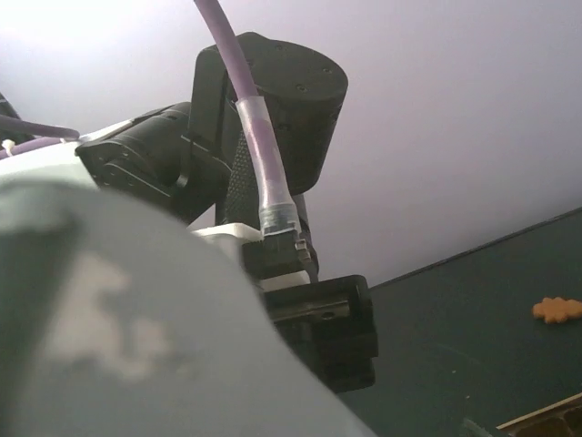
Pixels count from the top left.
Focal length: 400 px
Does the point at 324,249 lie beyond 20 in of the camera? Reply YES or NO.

YES

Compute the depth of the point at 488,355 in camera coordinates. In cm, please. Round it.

45 cm

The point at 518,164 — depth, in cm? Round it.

63 cm

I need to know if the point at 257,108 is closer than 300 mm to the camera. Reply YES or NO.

YES

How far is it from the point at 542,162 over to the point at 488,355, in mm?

364 mm

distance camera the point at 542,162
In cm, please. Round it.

62 cm

